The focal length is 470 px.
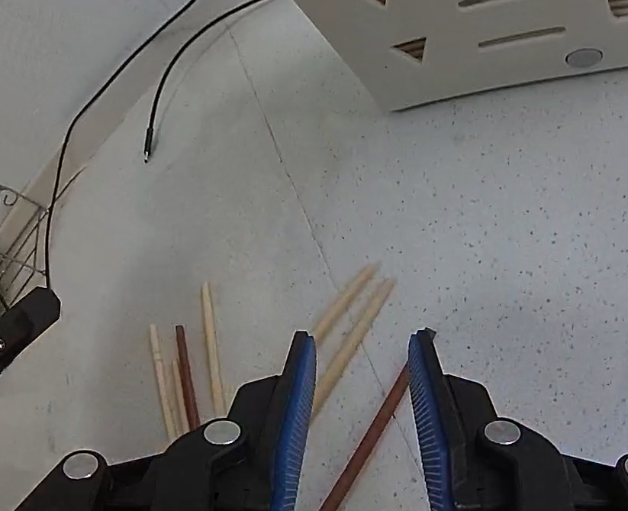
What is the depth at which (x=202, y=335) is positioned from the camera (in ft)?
0.846

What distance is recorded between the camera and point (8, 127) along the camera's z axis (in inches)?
15.78

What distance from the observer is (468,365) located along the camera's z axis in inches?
6.63

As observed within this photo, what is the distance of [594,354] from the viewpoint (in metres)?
0.141

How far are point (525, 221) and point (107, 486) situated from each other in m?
0.169

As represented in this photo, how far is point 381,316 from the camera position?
198 mm

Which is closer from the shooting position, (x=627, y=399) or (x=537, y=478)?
(x=537, y=478)

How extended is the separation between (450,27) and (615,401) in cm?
15.5

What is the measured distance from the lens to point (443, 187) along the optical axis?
20.2 cm

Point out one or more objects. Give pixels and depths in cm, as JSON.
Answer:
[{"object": "dark chopstick", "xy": [354, 459], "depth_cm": 17.8}]

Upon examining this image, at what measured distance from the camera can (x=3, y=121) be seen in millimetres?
392

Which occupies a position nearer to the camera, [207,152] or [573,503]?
[573,503]

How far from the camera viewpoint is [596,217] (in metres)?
0.156

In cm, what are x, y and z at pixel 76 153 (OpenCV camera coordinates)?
(-25.7, -10.4, 45.0)

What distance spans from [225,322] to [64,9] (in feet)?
1.052

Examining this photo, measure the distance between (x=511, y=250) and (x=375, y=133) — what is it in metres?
0.098

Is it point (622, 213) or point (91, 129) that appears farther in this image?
point (91, 129)

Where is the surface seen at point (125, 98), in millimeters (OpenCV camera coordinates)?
(-191, -152, 424)
